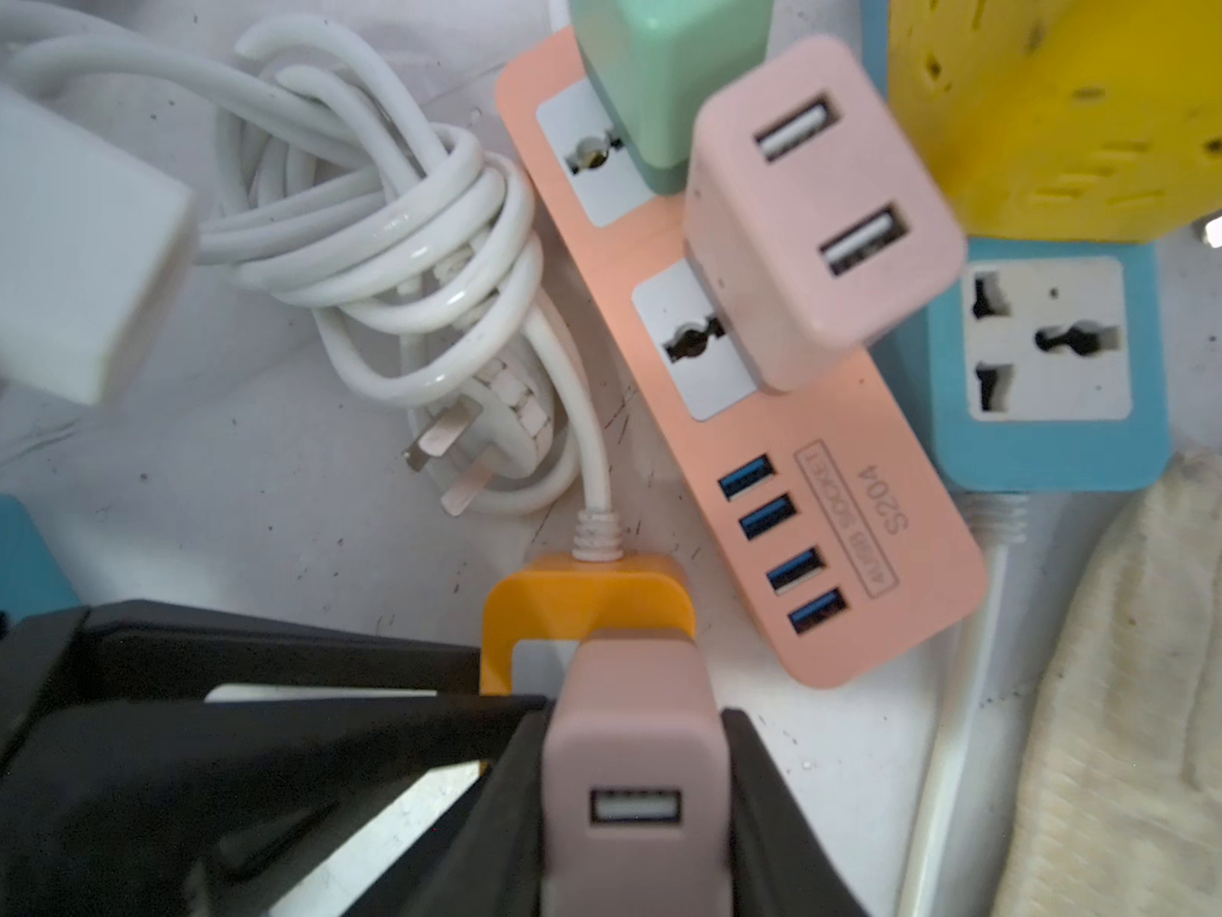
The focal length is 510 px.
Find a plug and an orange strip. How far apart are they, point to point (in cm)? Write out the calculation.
Plug: at (634, 800), depth ≈ 6.9 cm
Orange strip: at (585, 604), depth ≈ 11.6 cm
Offset in the image plane ≈ 1.6 cm
Depth offset = 11.6 − 6.9 = 4.7 cm
Total distance = √(offset in the image plane² + depth offset²) = √(1.6² + 4.7²) = 5.0 cm
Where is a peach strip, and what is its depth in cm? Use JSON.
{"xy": [741, 477], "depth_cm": 12.0}
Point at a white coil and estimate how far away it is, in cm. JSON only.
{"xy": [401, 222], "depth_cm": 11.4}
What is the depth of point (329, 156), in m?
0.134
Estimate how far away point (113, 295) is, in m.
0.064
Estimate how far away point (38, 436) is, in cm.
16.6
